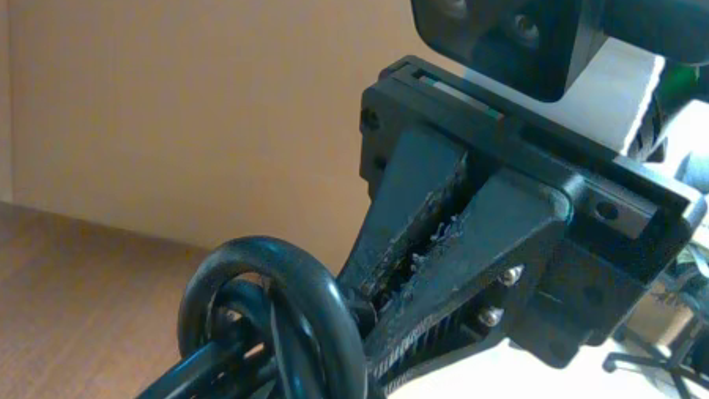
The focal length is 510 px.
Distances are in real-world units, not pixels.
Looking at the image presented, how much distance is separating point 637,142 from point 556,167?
0.205ft

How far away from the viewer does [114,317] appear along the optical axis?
0.665 m

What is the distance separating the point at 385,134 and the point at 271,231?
726 millimetres

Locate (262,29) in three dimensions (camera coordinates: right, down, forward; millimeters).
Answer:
(-136, -250, 758)

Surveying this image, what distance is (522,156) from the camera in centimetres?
14.0

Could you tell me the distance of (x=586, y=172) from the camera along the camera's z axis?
0.467 feet

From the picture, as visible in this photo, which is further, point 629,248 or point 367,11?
point 367,11

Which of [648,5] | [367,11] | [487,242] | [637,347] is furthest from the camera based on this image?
[637,347]

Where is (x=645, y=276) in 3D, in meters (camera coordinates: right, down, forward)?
(0.079, 0.021, 0.140)

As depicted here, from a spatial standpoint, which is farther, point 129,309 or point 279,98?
point 279,98

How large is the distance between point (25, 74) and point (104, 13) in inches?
6.76

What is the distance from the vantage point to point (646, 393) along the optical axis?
2204 millimetres

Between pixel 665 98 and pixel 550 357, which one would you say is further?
pixel 665 98

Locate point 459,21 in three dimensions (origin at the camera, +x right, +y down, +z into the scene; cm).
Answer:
(2.5, -4.2, 12.4)

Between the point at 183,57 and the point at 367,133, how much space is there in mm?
690

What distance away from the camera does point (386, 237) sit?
0.437ft

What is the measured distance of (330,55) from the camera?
76.9 centimetres

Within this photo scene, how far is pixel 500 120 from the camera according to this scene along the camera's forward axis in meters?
0.150

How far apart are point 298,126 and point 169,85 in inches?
8.27

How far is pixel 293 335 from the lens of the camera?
8.5 centimetres

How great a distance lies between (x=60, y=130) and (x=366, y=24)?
1.715 ft

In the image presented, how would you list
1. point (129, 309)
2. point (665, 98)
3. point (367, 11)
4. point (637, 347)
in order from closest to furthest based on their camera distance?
point (665, 98) < point (129, 309) < point (367, 11) < point (637, 347)

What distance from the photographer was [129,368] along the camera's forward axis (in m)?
0.592
